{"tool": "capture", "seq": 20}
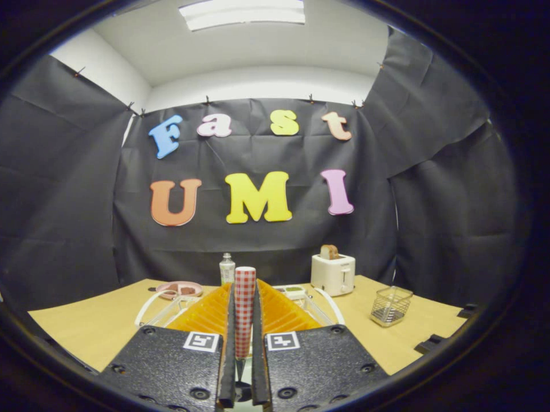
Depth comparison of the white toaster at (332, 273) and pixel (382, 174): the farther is pixel (382, 174).
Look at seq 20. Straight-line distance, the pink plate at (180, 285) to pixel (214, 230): 0.38m.
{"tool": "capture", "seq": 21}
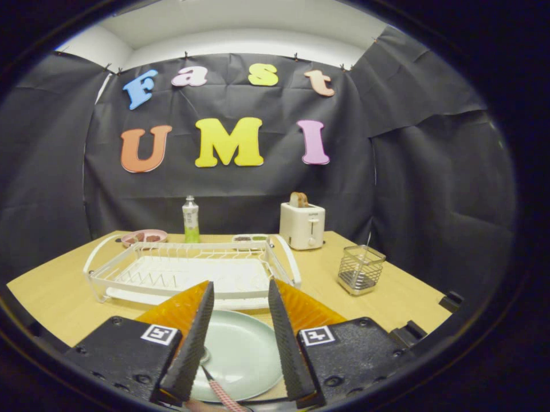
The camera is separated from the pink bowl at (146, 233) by 0.66m.
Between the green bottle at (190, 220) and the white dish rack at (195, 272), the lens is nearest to the white dish rack.
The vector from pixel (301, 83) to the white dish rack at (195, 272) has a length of 1.31m.
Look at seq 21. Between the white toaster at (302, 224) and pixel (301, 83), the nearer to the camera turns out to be the white toaster at (302, 224).
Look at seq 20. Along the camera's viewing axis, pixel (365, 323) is 0.36m out.
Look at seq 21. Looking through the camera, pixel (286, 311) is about 0.09m away.
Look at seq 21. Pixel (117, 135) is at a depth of 0.70m.
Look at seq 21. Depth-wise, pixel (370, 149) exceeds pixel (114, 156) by 0.33m.
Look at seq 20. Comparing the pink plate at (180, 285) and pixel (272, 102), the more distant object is pixel (272, 102).
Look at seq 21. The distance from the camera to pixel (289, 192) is 0.97m.
